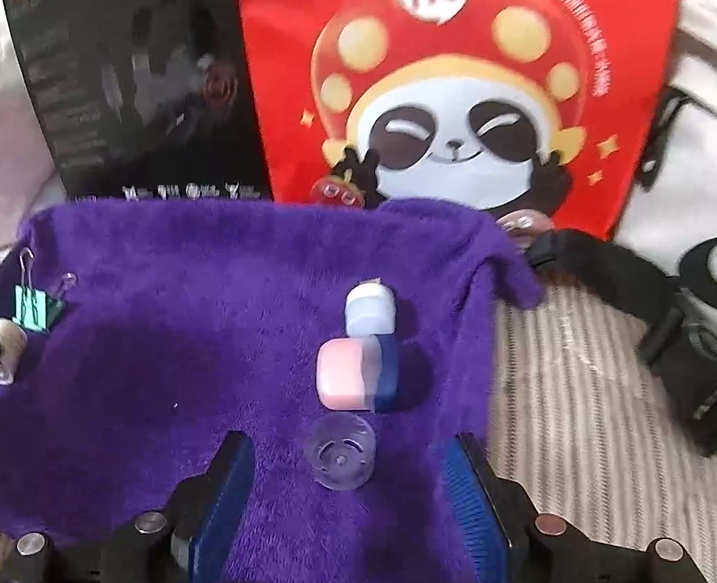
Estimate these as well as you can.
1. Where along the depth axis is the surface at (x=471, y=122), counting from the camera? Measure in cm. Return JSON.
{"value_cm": 20.8}
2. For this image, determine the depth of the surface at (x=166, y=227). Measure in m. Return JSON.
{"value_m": 0.255}
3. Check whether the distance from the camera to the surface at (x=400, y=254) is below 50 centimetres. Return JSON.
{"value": true}
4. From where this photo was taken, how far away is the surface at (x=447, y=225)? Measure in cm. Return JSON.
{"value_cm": 21.6}
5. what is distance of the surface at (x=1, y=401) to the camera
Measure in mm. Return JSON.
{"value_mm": 183}
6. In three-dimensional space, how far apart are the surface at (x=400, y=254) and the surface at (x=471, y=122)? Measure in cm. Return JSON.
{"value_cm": 8.2}
